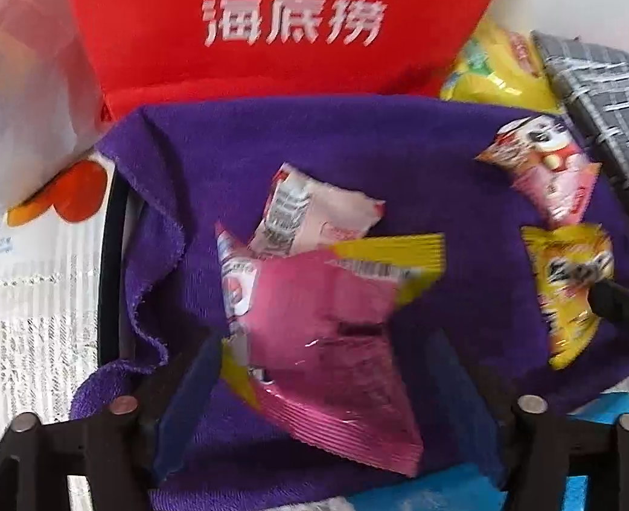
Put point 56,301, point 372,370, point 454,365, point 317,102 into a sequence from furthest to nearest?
point 317,102
point 56,301
point 372,370
point 454,365

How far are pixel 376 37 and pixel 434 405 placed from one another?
201 millimetres

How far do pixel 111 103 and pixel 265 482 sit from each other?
0.215 meters

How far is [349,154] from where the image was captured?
0.755 ft

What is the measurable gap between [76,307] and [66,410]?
0.190 ft

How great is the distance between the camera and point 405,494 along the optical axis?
0.371ft

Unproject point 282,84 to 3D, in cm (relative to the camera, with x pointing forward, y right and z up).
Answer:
(20.4, -1.9, 10.1)

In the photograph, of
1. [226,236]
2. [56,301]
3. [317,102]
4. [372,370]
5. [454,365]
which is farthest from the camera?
[317,102]

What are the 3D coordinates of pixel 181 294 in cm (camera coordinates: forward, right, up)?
(18.2, -6.8, -2.1)

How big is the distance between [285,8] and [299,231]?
116mm

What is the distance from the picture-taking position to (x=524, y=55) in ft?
0.873

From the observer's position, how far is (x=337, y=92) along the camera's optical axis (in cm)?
21.6

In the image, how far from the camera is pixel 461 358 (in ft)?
0.289

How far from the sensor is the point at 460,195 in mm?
230

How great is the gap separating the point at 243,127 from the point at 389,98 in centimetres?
9.4

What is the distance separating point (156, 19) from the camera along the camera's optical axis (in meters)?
0.145

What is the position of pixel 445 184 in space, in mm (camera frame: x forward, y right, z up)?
(232, 87, 47)

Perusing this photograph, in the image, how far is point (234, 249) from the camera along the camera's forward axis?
143mm

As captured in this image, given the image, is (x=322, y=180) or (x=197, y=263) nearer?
(x=197, y=263)

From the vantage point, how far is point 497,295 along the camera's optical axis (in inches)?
8.07

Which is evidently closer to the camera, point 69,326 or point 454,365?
point 454,365

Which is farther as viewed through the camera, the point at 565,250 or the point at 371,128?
the point at 371,128

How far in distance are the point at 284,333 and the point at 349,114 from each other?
15.3 cm
